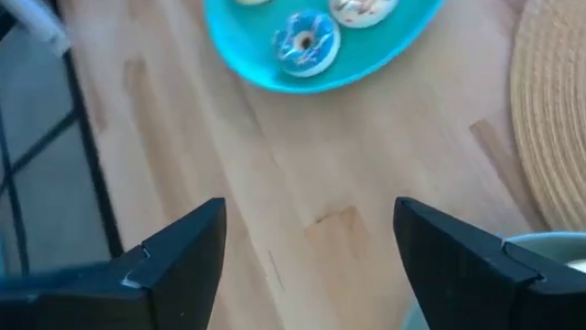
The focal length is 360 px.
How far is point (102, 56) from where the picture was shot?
1.274 feet

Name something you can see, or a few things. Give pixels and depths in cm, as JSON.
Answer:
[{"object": "bare table", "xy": [297, 147], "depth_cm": 27.4}]

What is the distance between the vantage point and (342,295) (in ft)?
0.821

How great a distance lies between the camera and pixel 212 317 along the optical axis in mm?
296

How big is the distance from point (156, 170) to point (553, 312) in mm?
330

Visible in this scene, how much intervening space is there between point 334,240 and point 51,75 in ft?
1.317

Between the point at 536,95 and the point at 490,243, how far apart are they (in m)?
0.175

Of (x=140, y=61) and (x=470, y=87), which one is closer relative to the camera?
(x=470, y=87)

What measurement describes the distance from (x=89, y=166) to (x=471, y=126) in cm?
36.4

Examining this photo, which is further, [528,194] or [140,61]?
[140,61]

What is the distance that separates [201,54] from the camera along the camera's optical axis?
12.79 inches

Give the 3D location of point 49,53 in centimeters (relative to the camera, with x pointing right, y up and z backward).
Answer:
(-30.3, 13.8, -43.3)

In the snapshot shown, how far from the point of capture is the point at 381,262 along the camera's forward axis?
0.789ft

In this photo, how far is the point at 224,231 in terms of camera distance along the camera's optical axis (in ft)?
0.339

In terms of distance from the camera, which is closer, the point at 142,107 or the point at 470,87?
the point at 470,87

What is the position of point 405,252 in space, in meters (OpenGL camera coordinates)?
(0.031, -0.024, -0.101)

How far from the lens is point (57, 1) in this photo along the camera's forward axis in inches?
17.11

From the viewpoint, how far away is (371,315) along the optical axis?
241 mm
